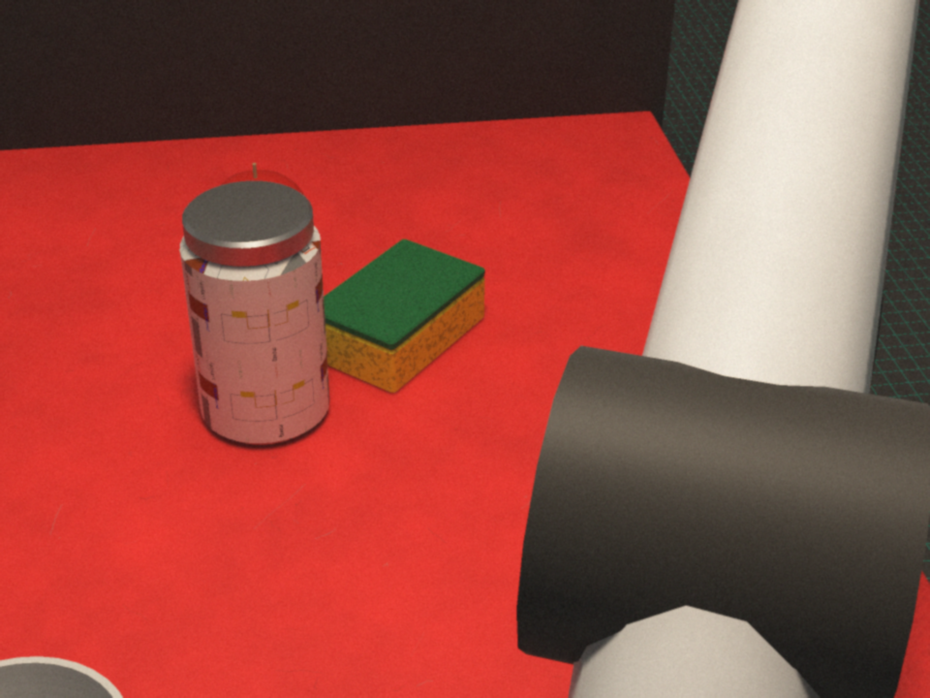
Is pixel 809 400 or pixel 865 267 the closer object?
pixel 809 400

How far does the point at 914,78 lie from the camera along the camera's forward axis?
10.310 feet

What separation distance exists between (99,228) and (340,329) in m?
0.253

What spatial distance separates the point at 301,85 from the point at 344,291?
29.2cm

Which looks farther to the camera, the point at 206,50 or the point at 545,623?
the point at 206,50

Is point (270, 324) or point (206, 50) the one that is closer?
point (270, 324)

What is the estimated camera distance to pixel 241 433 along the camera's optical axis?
2.536 feet

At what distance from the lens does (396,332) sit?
0.809m

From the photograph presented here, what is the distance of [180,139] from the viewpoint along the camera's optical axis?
1086 mm

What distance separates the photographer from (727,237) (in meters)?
0.402

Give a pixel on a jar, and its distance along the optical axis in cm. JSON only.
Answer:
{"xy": [256, 310], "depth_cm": 72.4}

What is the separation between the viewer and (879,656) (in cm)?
32.3

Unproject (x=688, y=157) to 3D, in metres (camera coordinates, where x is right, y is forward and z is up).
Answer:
(0.457, 2.819, 0.391)

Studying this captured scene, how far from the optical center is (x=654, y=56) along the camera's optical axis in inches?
43.59

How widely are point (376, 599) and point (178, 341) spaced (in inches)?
10.15

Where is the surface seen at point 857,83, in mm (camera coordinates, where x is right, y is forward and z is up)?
(127, 446, 86)

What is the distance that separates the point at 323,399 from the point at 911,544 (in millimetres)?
505

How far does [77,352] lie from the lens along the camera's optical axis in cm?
85.4
